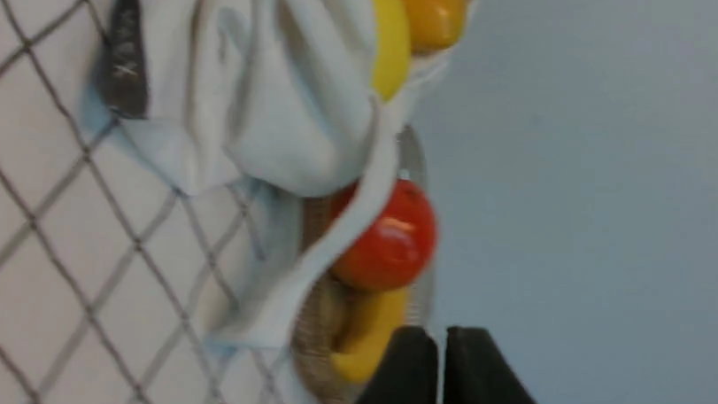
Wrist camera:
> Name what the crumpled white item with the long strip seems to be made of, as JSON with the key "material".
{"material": "fabric"}
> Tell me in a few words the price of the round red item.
Can't tell from the photo.
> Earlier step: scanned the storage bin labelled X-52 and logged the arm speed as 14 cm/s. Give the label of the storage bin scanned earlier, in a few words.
X-52
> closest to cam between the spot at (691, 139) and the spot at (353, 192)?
spot at (353, 192)
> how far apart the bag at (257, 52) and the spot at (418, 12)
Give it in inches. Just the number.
4.0
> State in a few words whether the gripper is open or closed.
Closed, or nearly so.
